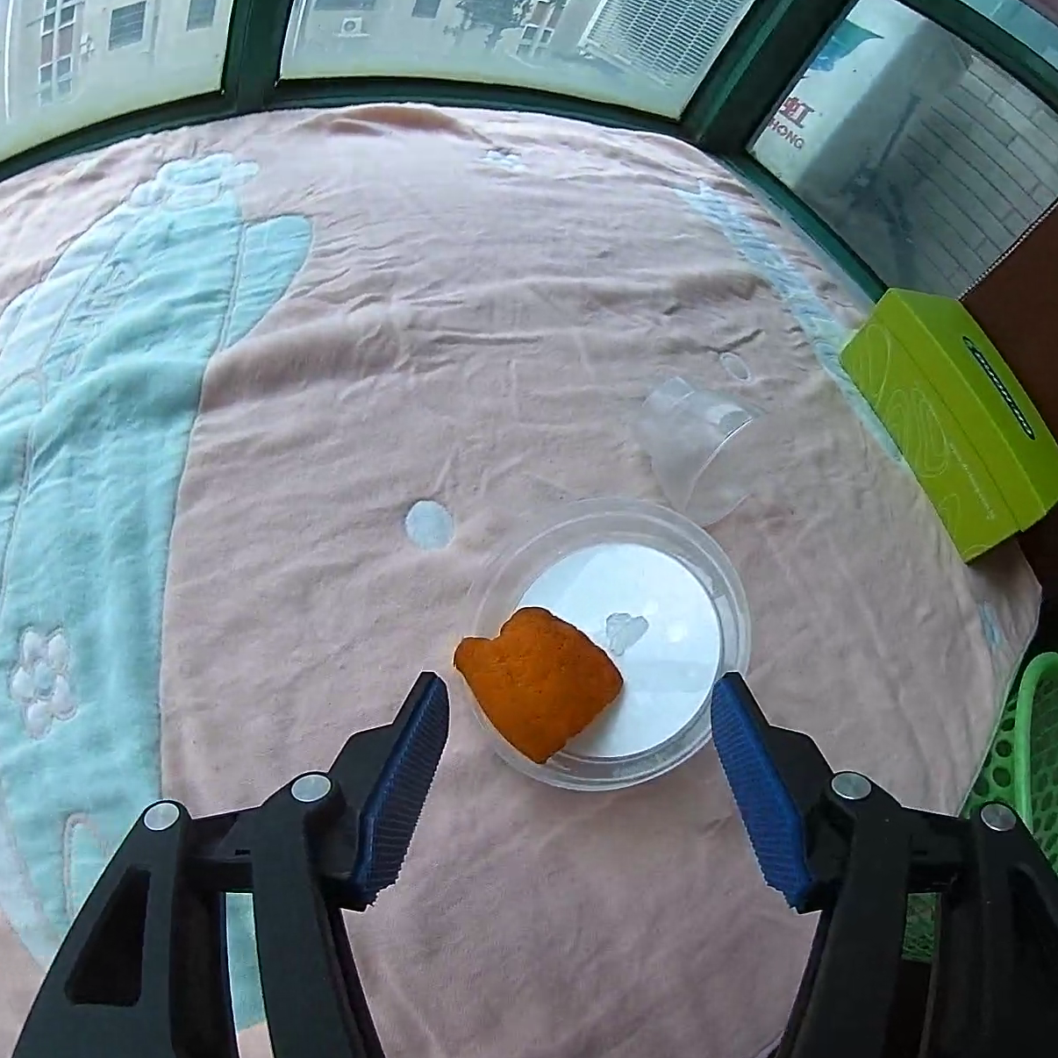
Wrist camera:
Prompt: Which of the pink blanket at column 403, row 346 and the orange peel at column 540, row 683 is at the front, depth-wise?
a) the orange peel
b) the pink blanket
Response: a

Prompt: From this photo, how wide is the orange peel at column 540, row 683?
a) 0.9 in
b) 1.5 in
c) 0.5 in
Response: b

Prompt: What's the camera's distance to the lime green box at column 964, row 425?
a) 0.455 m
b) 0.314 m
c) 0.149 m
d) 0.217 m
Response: b

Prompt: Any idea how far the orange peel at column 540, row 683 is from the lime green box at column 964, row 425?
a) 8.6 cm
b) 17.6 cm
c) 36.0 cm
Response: c

